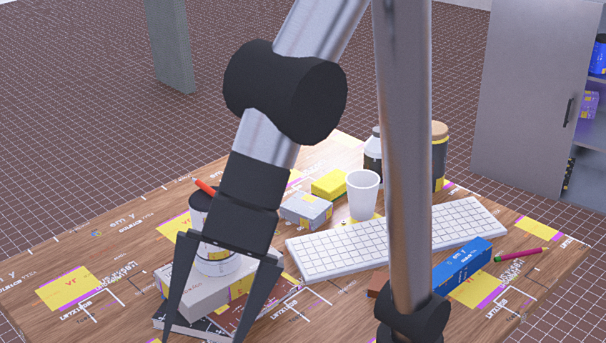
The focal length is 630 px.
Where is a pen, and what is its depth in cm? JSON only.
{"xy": [519, 254], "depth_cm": 122.7}
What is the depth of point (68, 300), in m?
1.17
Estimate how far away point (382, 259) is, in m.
1.22
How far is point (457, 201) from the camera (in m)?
1.37
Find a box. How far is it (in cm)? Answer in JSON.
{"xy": [306, 210], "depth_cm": 133.2}
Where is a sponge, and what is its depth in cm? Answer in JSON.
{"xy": [330, 186], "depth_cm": 140.4}
